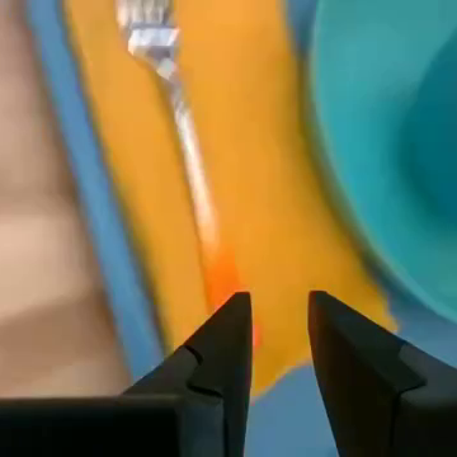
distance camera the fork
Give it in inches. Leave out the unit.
7.0
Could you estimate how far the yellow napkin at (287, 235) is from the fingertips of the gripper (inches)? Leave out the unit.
3.7
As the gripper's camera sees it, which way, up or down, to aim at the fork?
up
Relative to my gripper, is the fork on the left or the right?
left
